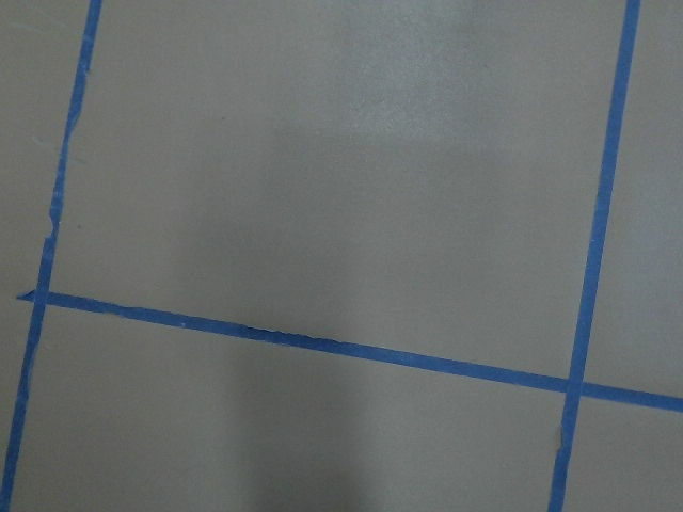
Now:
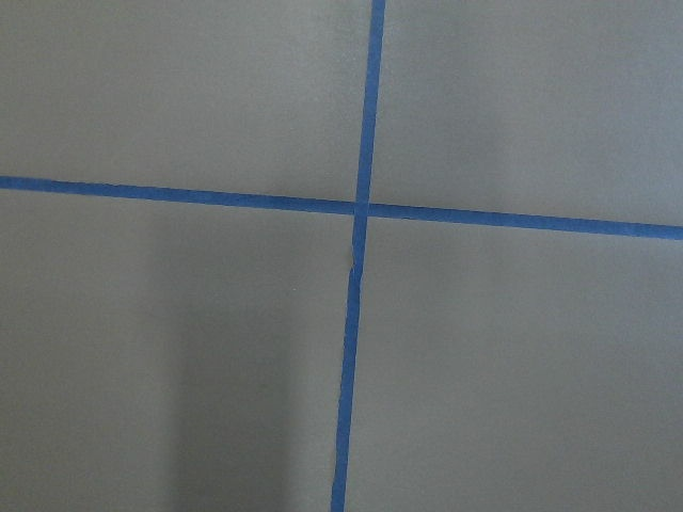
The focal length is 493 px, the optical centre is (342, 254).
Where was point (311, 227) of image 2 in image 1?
[517, 401]
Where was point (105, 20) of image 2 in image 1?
[311, 160]
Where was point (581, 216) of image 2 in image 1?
out of view
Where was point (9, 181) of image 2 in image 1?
[201, 322]
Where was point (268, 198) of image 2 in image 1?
[473, 366]
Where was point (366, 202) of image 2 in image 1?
[580, 380]
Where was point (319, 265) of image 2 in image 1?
[523, 441]
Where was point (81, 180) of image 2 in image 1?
[277, 328]
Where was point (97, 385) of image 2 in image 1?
out of view
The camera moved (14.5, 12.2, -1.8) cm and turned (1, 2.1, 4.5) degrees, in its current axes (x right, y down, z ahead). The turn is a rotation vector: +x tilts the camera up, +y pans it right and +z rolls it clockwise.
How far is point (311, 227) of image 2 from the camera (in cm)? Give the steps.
In image 1: (517, 401)
Lens distortion: small
Without the rotation = (517, 401) rotated by (-1, -2.1, -4.5) degrees = (509, 395)
Shift in x = 509 − 311 = 198 px
Pixels from centre = 509 − 342 = 167 px
Depth = (focal length × move right − pixels from centre × move ahead) / shift = (493 × 14.5 − 167 × (-1.8)) / 198 = (7148.5 − (-300.6)) / 198 = 7449.1 / 198 = 37.6 cm
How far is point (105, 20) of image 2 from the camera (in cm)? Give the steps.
In image 1: (311, 160)
Lens distortion: small
Without the rotation = (311, 160) rotated by (-1, -2.1, -4.5) degrees = (286, 172)
Shift in x = 286 − 105 = 181 px
Pixels from centre = 286 − 342 = -56 px
Depth = (focal length × move right − pixels from centre × move ahead) / shift = (493 × 14.5 − (-56) × (-1.8)) / 181 = (7148.5 − 100.8) / 181 = 7047.7 / 181 = 38.9 cm
